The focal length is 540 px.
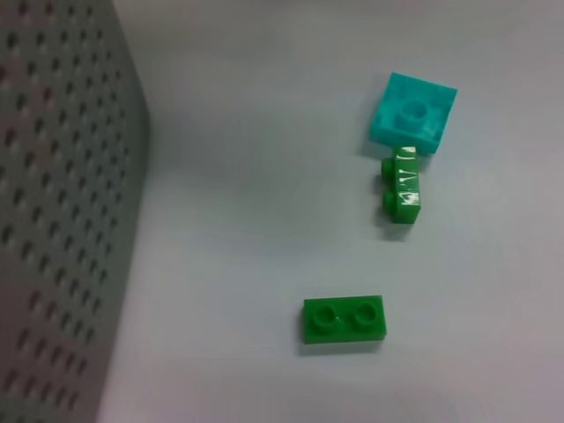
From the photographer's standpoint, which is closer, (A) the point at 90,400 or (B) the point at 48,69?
(B) the point at 48,69

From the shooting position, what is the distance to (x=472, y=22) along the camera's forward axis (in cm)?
28.1

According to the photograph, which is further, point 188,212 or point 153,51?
point 153,51

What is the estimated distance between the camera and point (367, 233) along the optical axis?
0.23 m

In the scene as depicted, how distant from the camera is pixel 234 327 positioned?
8.54 inches

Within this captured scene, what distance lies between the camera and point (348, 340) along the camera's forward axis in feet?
0.69

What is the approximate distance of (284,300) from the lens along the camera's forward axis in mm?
221

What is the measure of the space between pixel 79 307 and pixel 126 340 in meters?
0.05

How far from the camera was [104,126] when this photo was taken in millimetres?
185

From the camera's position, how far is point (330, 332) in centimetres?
20.5

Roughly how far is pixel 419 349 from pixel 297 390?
5.0 cm

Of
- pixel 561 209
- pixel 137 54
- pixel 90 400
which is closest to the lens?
pixel 90 400

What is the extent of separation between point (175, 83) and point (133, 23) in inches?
1.88

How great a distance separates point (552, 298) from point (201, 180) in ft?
0.51

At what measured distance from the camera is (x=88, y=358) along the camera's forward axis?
7.03 inches

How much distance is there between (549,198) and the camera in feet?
0.78

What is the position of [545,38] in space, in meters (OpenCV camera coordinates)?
(0.136, -0.090, 0.275)

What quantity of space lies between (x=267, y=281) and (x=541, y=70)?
6.76 inches

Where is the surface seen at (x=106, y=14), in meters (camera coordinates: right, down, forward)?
(-0.059, -0.069, 0.187)

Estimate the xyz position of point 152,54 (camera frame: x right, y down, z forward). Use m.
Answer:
(-0.064, -0.083, 0.279)

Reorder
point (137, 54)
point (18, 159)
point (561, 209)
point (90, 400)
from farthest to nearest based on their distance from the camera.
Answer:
point (137, 54) → point (561, 209) → point (90, 400) → point (18, 159)

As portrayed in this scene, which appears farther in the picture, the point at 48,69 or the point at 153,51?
the point at 153,51

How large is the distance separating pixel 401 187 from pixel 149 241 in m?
0.11
